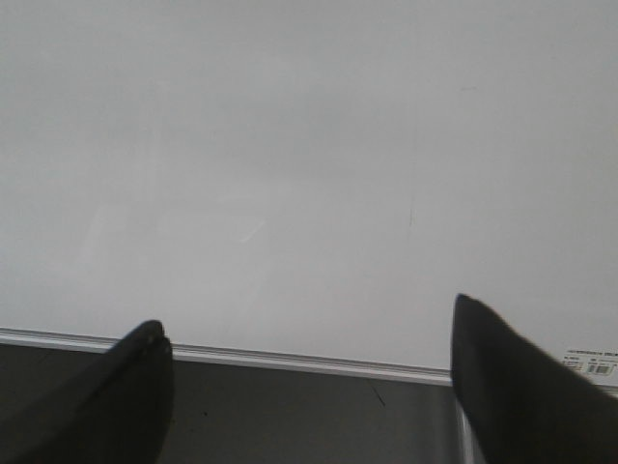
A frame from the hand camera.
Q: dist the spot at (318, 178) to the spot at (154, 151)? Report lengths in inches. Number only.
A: 4.5
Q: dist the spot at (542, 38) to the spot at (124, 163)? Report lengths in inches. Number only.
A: 11.1
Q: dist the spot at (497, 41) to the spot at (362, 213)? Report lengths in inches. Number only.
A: 5.4
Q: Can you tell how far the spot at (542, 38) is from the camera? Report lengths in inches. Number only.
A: 11.2
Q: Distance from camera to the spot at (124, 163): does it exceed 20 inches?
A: nope
